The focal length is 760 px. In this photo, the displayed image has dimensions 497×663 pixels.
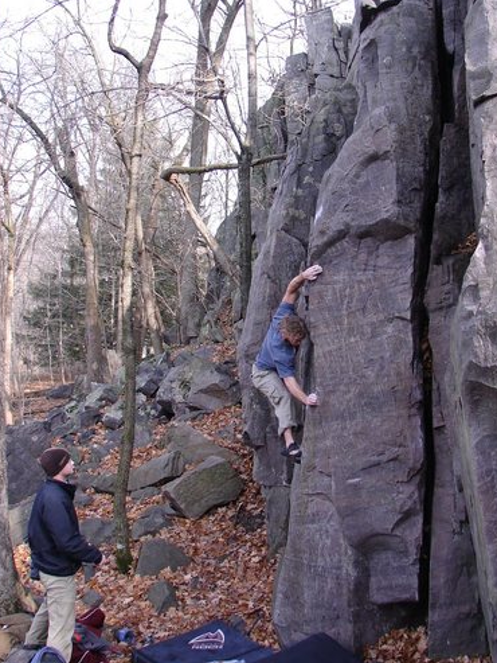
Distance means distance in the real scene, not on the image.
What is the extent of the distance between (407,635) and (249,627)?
1838 mm

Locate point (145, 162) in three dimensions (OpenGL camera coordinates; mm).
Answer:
(-3191, 5262, -23724)

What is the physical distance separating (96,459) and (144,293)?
833 cm

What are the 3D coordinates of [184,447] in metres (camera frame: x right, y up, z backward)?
(-1.06, -1.92, -12.80)

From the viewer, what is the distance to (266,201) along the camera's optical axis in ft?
57.7

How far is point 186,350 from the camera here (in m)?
19.2

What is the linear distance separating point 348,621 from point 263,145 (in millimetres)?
13899

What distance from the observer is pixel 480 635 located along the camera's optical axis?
692cm

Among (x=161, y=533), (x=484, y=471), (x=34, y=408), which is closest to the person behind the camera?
(x=484, y=471)

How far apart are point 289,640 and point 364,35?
6.89 meters

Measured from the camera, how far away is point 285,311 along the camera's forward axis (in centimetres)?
869

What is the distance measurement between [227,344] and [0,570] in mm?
9803

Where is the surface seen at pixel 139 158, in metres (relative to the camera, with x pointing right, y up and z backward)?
(-1.54, 2.43, -10.72)

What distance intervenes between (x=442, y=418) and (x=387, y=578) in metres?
1.64

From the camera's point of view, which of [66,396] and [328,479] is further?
[66,396]

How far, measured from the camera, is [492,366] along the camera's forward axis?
5758 mm

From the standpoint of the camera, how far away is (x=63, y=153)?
66.6 feet

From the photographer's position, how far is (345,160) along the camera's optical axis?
819 centimetres

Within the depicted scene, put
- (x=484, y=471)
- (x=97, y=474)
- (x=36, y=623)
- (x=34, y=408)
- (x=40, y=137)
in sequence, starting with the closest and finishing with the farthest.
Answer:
(x=484, y=471)
(x=36, y=623)
(x=97, y=474)
(x=40, y=137)
(x=34, y=408)

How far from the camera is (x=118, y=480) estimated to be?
10.2m

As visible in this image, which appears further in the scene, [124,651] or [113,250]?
[113,250]

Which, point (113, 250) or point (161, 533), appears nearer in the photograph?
point (161, 533)

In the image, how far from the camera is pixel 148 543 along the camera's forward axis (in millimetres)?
10005
